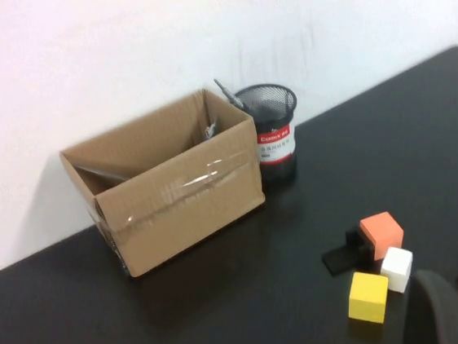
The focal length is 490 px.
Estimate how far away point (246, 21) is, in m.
0.69
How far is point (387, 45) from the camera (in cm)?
83.9
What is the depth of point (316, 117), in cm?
81.5
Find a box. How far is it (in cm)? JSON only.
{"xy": [163, 191], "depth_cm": 58.5}
